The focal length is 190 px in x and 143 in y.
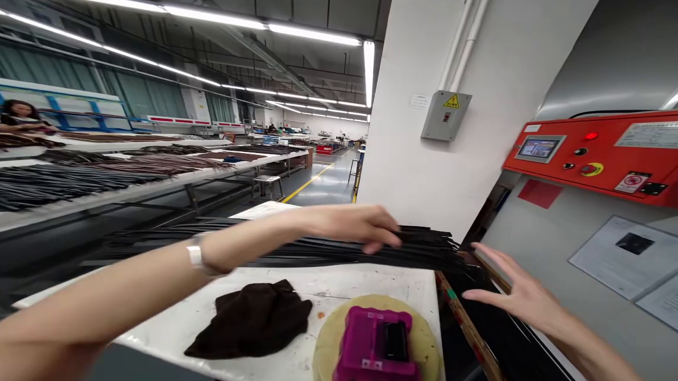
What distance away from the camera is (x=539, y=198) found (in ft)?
3.31

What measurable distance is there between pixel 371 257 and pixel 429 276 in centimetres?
17.7

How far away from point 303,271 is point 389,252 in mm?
238

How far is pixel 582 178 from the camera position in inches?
21.67

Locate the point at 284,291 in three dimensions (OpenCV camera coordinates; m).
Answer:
(-0.110, 0.280, 0.416)

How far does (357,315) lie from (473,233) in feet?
6.56

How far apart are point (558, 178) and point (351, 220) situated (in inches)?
39.25

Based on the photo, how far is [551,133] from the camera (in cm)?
67.9

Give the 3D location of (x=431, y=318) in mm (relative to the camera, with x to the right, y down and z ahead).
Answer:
(192, 358, 354)

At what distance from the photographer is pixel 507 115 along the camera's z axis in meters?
0.78

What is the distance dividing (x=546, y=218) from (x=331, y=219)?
1273mm

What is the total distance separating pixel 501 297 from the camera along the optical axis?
0.21 meters

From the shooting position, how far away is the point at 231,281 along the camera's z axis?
1.588ft

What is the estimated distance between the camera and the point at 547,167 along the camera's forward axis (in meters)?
0.67

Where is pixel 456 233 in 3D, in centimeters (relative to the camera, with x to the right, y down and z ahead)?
(79.7, 38.7, 116.4)

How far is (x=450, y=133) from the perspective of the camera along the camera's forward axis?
0.85m

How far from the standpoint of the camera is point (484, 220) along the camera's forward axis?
6.343 feet
